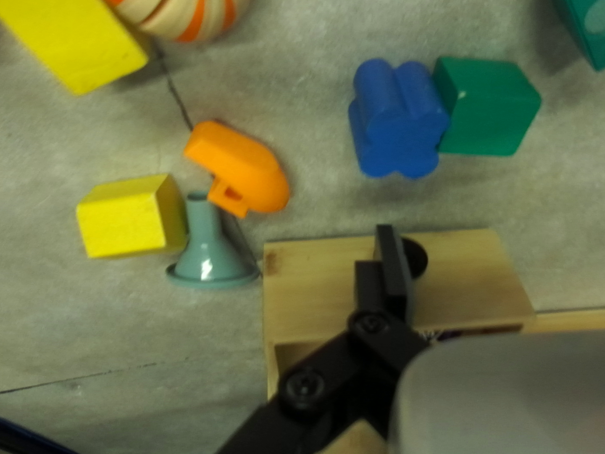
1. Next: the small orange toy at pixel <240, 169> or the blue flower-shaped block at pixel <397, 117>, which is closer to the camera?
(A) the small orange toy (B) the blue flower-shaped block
(B) the blue flower-shaped block
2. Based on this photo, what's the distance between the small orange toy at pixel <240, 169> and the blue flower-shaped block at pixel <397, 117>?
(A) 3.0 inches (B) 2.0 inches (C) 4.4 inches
(A) 3.0 inches
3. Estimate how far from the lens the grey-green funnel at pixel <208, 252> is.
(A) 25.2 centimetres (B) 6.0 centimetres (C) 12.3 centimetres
(A) 25.2 centimetres
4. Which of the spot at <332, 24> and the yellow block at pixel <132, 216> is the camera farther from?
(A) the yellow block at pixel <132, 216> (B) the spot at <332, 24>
(A) the yellow block at pixel <132, 216>
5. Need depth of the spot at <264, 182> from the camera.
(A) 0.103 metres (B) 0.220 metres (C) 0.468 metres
(B) 0.220 metres
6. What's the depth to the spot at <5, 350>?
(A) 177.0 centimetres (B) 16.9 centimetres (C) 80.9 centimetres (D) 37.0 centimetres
(D) 37.0 centimetres
